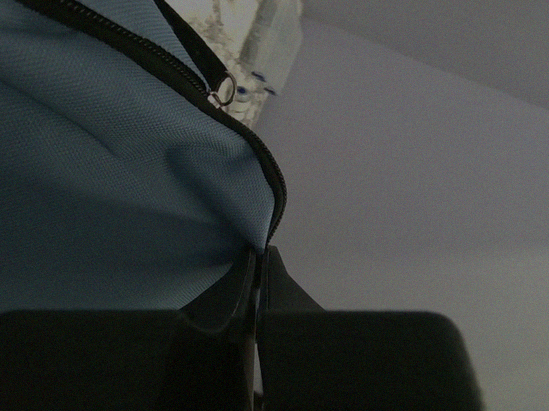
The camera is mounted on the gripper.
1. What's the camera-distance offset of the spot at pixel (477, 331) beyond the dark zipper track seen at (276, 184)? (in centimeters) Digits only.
69.8
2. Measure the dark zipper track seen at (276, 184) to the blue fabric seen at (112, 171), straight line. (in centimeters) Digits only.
6.5
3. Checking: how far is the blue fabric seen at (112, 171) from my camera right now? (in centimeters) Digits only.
13.2
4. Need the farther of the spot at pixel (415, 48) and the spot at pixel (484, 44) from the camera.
spot at pixel (415, 48)
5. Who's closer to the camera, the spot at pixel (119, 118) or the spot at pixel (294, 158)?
spot at pixel (119, 118)
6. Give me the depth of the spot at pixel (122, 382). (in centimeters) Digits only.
2.9
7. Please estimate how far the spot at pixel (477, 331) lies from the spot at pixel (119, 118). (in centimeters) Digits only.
96.4
